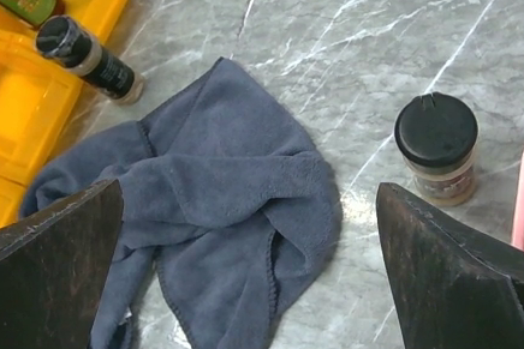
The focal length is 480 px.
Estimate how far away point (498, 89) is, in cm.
34.0
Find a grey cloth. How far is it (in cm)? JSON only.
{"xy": [231, 196], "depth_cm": 36.0}
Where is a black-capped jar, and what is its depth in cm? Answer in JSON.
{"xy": [436, 127], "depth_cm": 24.3}
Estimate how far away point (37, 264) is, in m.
0.097
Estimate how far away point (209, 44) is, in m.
0.461
